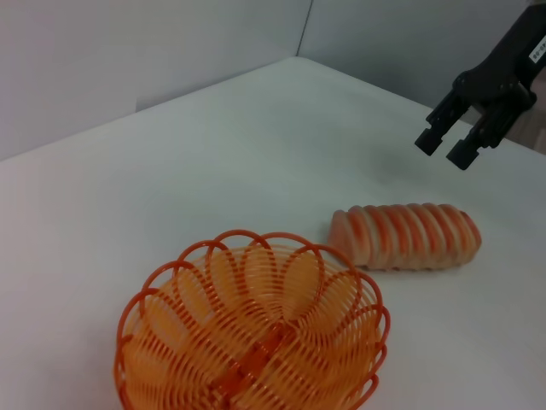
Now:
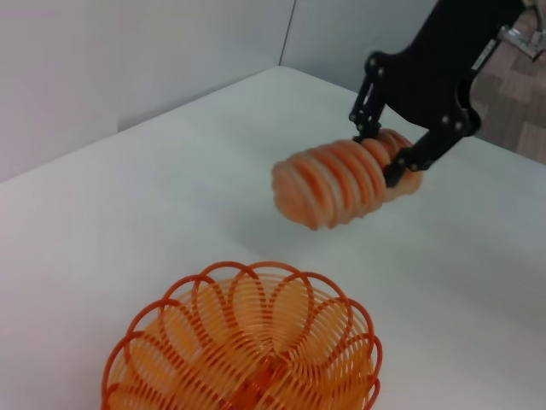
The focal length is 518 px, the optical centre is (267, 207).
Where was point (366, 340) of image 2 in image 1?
[374, 311]
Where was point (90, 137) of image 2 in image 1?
[109, 115]
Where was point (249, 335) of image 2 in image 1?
[259, 303]
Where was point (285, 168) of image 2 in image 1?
moved
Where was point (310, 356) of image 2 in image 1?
[318, 326]
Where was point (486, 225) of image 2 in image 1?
[498, 217]
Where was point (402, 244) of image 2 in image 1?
hidden
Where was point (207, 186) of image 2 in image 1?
[222, 166]
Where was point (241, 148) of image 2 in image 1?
[256, 132]
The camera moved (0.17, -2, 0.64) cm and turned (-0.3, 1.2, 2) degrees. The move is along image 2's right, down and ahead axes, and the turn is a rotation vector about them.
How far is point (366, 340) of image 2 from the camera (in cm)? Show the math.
In image 1: (374, 311)
Lens distortion: small
Corrected for the turn = (374, 311) rotated by (0.3, -1.2, -2) degrees = (366, 304)
Disparity in y = 304 − 340 = -36 px
Pixels from centre = 304 − 207 = 97 px
Depth = (focal length × move down − pixels from centre × move ahead) ÷ disparity = (518 × (-2) − 97 × 0.64) ÷ (-36) = (-1036 − 62.08) ÷ (-36) = -1098.08 ÷ (-36) = 30.5 cm
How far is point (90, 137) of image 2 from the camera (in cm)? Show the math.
In image 1: (109, 115)
Lens distortion: small
Corrected for the turn = (109, 115) rotated by (0.3, -1.2, -2) degrees = (94, 117)
Disparity in y = 117 − 137 = -20 px
Pixels from centre = 117 − 207 = -90 px
Depth = (focal length × move down − pixels from centre × move ahead) ÷ disparity = (518 × (-2) − (-90) × 0.64) ÷ (-20) = (-1036 − (-57.6)) ÷ (-20) = -978.4 ÷ (-20) = 48.9 cm
